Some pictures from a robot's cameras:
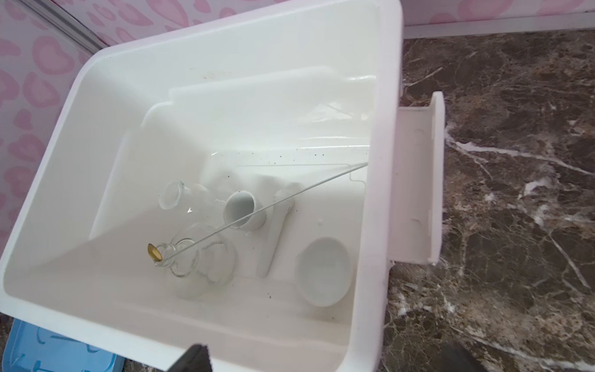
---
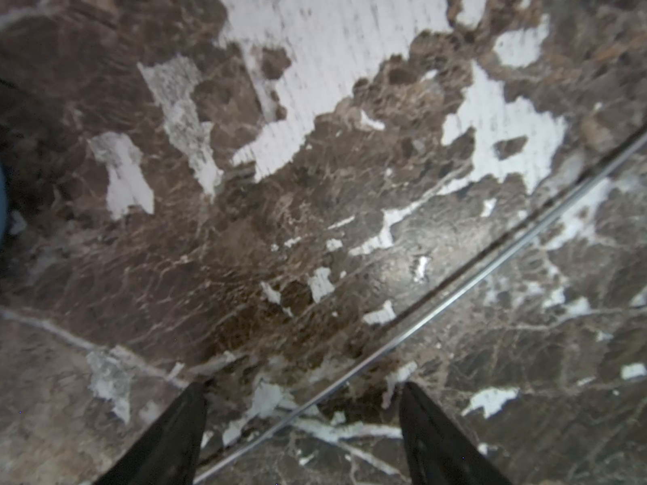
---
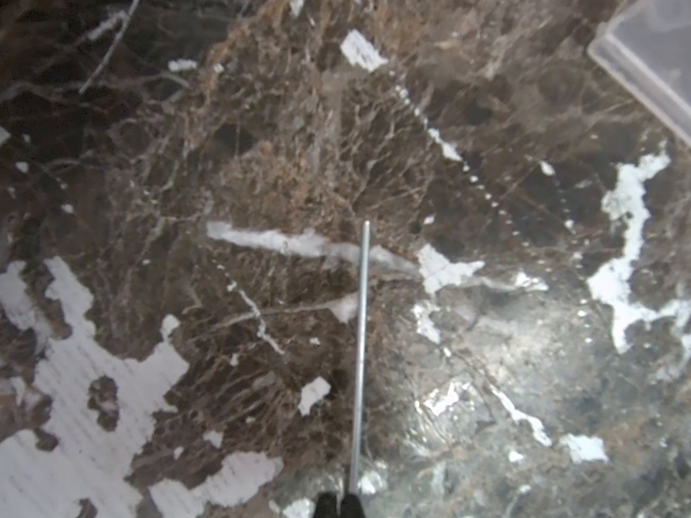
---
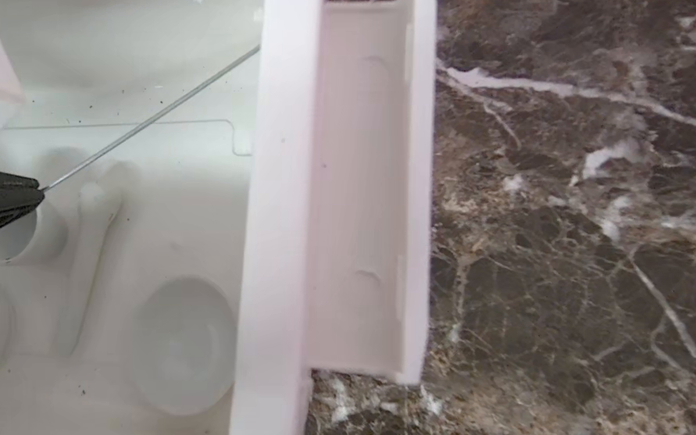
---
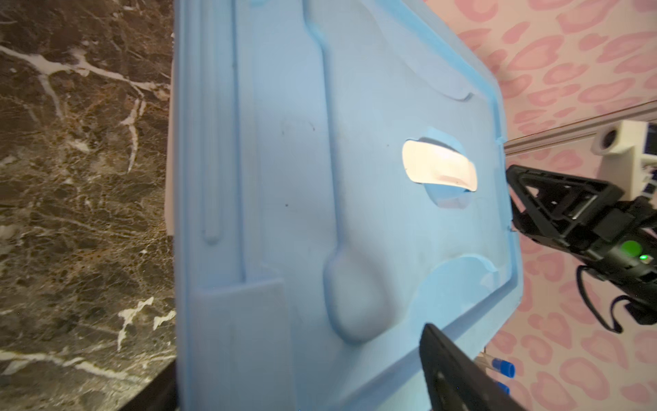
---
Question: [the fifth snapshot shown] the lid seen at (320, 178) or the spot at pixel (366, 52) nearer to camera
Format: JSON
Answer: {"result": "lid seen at (320, 178)"}

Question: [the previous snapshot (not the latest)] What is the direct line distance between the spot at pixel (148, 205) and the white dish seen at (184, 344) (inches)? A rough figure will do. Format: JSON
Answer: {"result_in": 3}

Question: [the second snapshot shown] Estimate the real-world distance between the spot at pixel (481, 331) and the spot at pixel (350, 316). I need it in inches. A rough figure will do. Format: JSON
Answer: {"result_in": 2}

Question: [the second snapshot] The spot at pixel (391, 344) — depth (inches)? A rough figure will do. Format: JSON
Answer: {"result_in": 4}

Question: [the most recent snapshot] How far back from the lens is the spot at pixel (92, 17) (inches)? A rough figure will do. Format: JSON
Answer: {"result_in": 9}

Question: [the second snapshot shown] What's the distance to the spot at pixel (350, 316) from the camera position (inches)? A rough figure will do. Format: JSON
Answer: {"result_in": 4}

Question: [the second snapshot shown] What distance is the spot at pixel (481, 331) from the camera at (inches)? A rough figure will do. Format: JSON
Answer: {"result_in": 4}

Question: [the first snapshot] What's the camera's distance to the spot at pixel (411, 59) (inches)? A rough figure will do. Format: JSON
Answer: {"result_in": 14}

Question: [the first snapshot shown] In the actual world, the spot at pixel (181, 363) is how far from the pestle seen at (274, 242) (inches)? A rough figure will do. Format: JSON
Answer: {"result_in": 11}

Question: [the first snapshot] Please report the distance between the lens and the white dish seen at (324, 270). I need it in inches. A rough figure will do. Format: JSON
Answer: {"result_in": 12}

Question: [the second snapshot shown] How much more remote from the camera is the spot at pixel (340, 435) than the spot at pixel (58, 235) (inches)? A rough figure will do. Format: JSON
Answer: {"result_in": 1}

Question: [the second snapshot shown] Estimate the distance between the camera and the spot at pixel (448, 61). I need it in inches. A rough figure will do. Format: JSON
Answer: {"result_in": 3}

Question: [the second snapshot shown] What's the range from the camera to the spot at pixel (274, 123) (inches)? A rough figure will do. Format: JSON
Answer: {"result_in": 3}

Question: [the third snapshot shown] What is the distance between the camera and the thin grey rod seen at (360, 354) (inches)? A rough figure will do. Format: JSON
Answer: {"result_in": 4}

